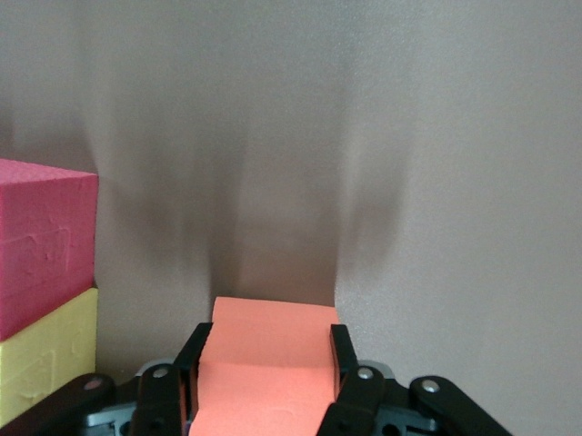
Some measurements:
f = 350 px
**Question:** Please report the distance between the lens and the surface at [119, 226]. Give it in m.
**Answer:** Approx. 0.18 m.

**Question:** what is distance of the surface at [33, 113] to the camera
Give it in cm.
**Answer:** Approx. 17 cm.

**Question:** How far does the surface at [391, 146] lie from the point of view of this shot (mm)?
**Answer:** Approx. 169 mm.

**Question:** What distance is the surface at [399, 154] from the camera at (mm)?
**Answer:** Approx. 170 mm.

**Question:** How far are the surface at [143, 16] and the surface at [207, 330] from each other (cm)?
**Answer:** Approx. 15 cm.

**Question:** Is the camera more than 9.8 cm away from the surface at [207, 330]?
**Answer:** Yes.

